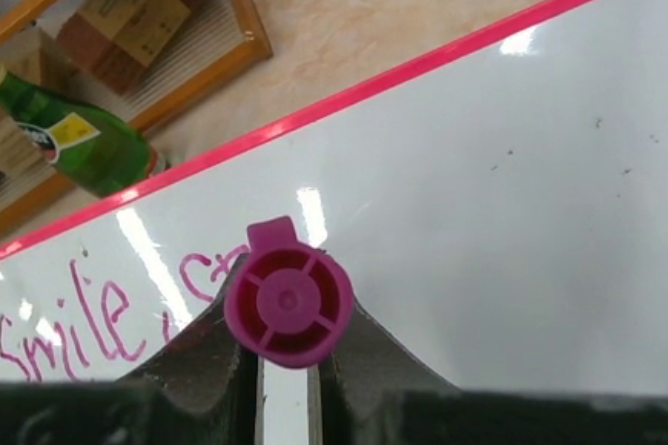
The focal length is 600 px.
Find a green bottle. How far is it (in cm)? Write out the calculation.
Pixel: (85, 140)
Endpoints: (43, 151), (80, 102)
Apparent span = √((80 − 43)² + (151 − 102)²) = 61 px
Actual span ≈ 4.8 cm
Distance from the camera = focal length × actual span / apparent span = 600 × 4.8 / 61 = 47.2 cm
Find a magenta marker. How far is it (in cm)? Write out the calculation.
Pixel: (289, 295)
Endpoints: (235, 276), (351, 312)
Apparent span = √((351 − 235)² + (312 − 276)²) = 121 px
Actual span ≈ 1.7 cm
Distance from the camera = focal length × actual span / apparent span = 600 × 1.7 / 121 = 8.4 cm
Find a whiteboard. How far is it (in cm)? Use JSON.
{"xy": [556, 198], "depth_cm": 18.7}
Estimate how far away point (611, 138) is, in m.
0.18
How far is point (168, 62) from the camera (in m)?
0.63
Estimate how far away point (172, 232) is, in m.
0.23
